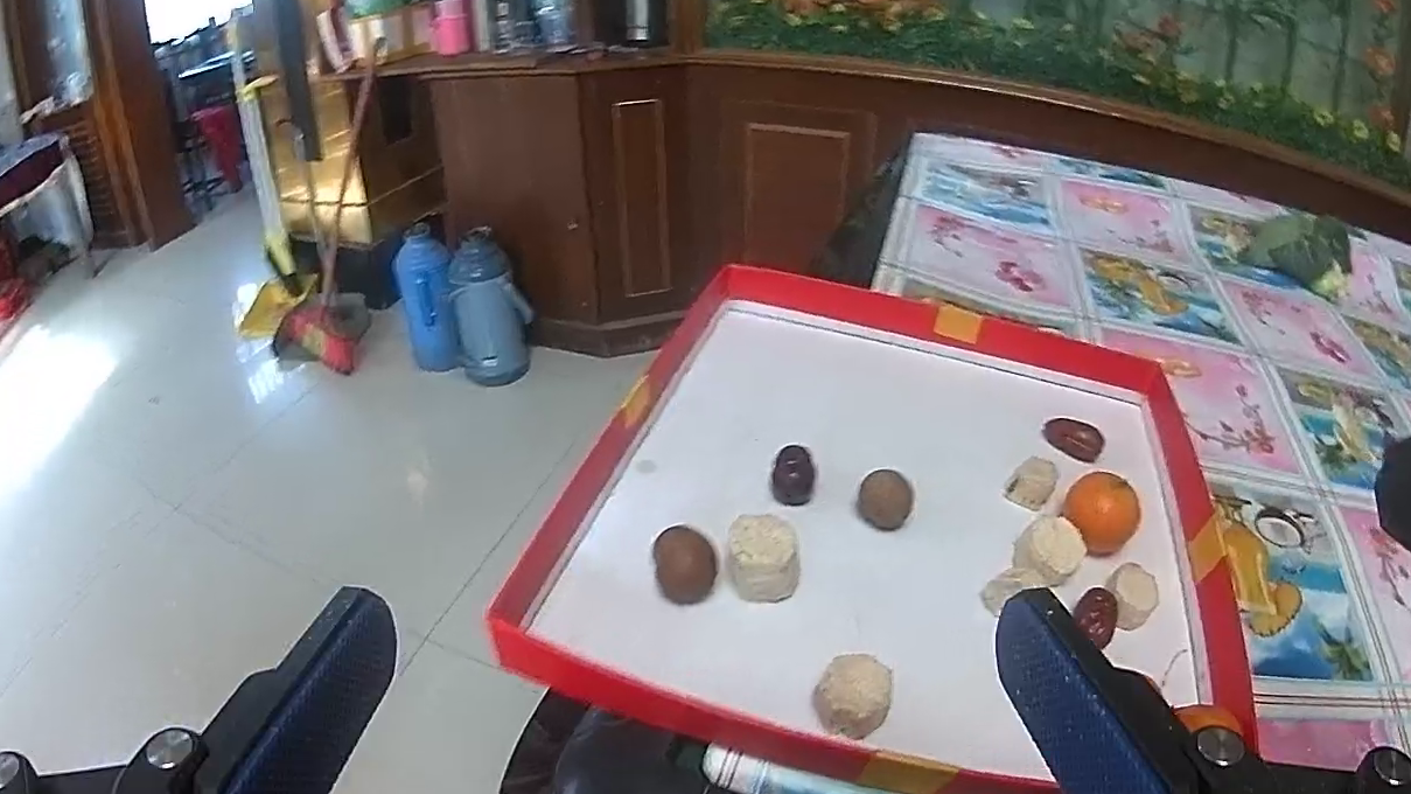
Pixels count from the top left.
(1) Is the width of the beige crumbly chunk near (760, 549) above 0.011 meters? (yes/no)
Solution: yes
